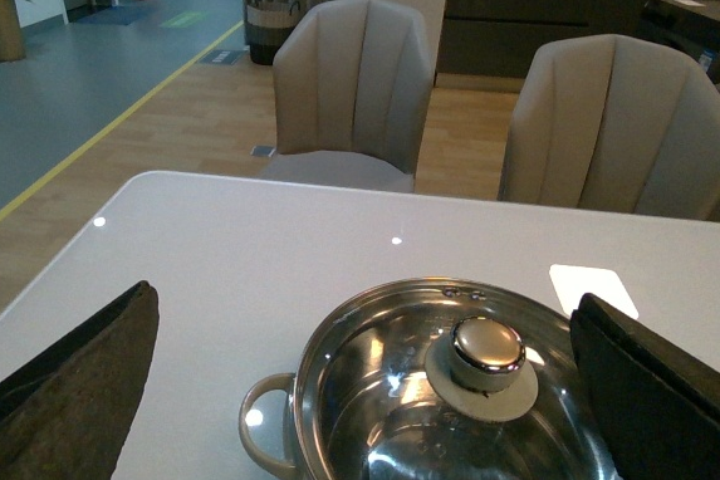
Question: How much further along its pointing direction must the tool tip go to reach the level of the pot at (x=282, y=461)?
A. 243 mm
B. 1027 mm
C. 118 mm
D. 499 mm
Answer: C

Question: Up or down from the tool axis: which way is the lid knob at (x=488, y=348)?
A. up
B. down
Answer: B

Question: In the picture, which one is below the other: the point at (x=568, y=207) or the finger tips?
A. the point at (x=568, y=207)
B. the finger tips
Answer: B

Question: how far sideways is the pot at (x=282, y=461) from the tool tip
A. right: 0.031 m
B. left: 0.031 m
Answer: B

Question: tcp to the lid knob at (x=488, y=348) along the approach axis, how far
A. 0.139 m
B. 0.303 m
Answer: A

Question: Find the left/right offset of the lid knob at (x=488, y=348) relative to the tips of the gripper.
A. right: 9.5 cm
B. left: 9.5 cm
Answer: A

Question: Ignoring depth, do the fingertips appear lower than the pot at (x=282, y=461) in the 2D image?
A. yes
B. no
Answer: B

